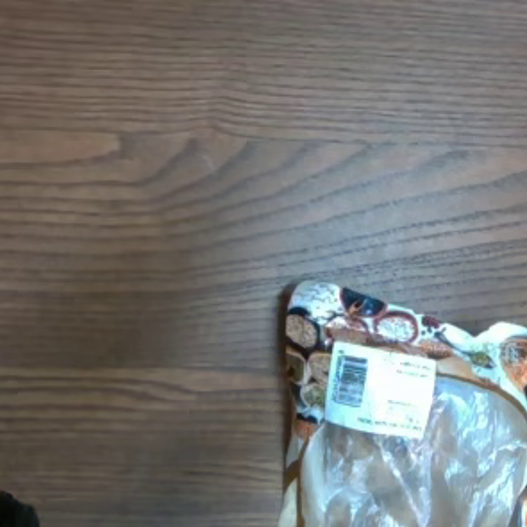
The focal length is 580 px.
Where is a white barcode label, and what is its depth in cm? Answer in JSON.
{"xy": [381, 381], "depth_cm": 27.0}
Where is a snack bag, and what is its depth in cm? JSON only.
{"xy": [433, 404], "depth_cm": 27.1}
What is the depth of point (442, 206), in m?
0.318
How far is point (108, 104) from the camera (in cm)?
29.8
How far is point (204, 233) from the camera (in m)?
0.306
